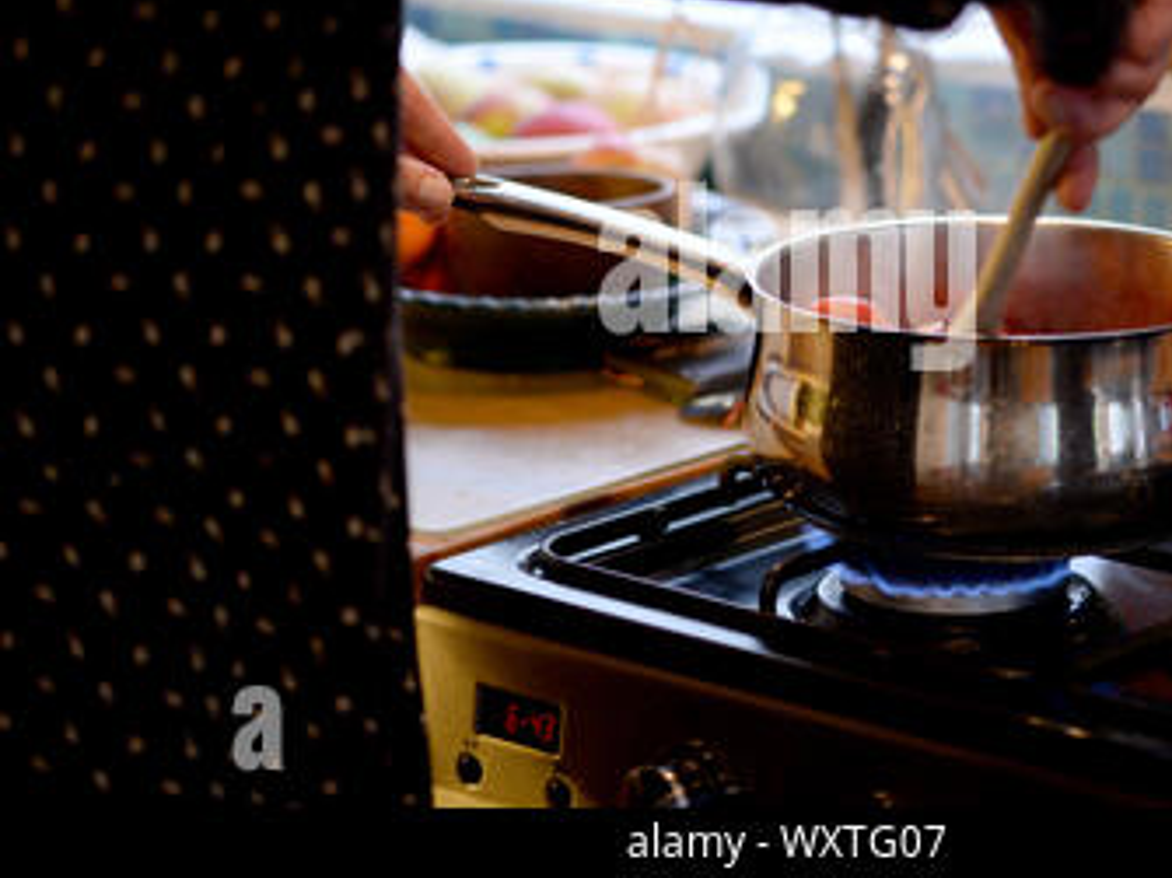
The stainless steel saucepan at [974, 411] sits 149.9 cm from the camera.
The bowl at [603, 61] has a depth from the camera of 257.5 cm.
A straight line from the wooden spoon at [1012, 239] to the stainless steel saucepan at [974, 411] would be 6.9 cm long.
